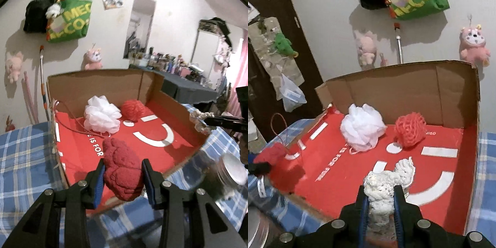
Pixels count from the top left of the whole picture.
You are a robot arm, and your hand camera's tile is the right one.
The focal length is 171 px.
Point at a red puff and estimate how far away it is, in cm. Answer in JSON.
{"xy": [409, 128], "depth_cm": 28.6}
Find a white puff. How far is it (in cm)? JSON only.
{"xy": [362, 130], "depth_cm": 33.2}
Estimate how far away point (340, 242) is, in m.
0.07
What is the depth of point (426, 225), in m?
0.07
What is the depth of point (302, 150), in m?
0.37
